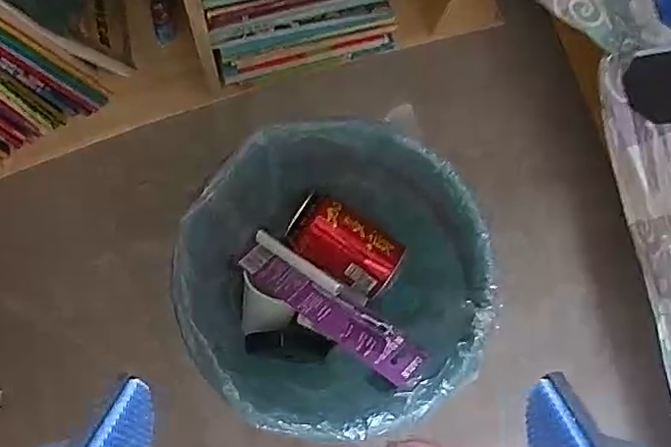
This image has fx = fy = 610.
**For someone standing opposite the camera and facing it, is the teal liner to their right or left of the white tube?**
left

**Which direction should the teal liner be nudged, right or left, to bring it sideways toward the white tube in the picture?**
left

